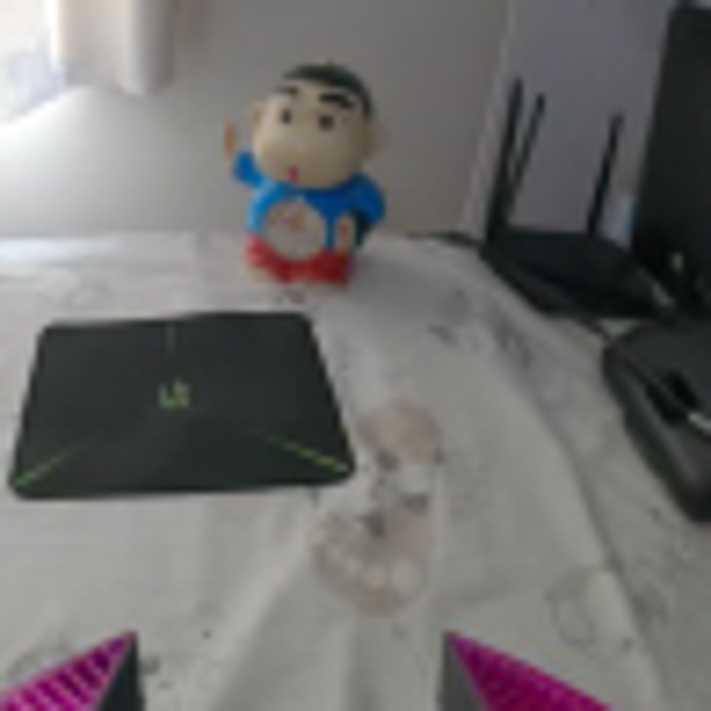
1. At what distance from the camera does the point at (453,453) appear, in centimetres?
49.8 centimetres
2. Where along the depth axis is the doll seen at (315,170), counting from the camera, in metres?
0.553 metres
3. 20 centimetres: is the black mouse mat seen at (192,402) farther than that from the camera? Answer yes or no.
yes
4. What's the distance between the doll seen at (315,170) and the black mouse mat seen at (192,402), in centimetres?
23.3 centimetres
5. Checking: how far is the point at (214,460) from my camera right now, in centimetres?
44.7 centimetres
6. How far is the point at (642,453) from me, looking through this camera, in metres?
0.540 metres
